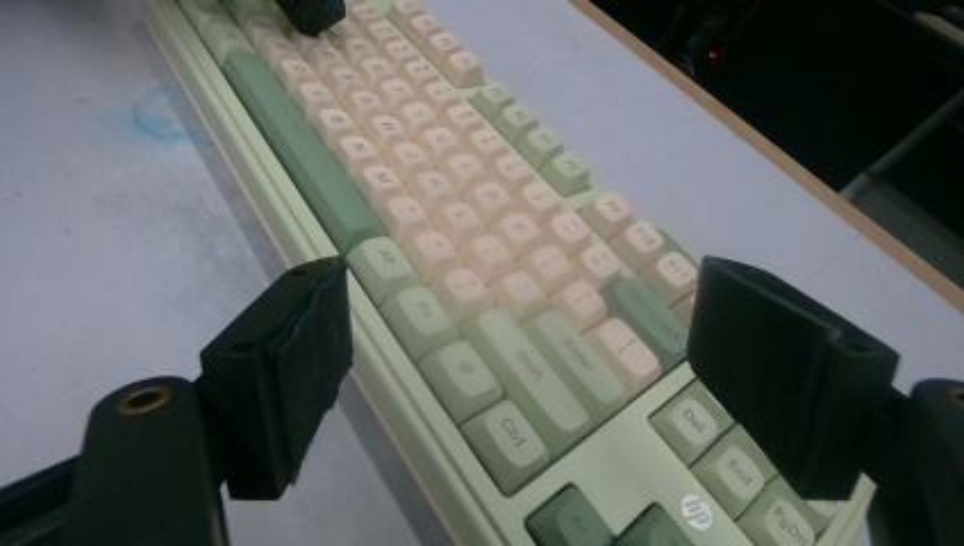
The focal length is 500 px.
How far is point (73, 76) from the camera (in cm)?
21.5
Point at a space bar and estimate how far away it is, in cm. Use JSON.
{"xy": [333, 199], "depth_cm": 17.8}
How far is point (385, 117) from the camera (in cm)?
21.7
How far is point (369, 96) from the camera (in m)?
0.22
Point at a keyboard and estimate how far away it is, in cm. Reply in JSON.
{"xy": [571, 444], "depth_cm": 14.9}
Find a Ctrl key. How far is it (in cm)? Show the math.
Pixel: (508, 444)
Edges: (485, 412), (528, 476)
Size in the image = √((528 − 485)² + (476 − 412)²) = 77 px
Physical size ≈ 2.1 cm
Depth = focal length × physical size ÷ size in the image = 500 × 2.1 ÷ 77 = 13.6 cm
